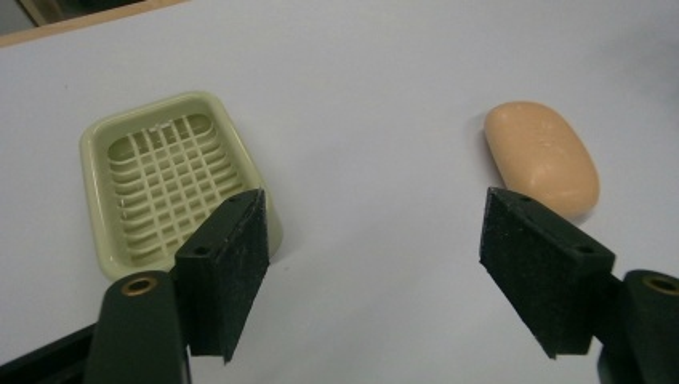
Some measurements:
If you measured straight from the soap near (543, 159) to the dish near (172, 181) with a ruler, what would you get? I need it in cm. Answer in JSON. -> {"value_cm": 21.9}
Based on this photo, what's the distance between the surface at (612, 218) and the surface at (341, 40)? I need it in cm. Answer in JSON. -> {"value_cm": 25.0}
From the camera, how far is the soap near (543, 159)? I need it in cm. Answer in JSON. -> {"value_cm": 20.4}
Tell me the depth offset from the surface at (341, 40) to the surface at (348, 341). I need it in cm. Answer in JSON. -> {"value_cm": -15.1}
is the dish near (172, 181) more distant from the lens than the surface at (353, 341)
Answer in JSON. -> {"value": true}
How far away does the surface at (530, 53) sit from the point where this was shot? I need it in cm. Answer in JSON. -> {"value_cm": 30.7}
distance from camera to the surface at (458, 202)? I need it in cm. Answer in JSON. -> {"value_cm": 21.4}
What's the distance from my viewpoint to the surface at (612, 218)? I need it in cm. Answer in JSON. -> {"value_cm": 20.7}
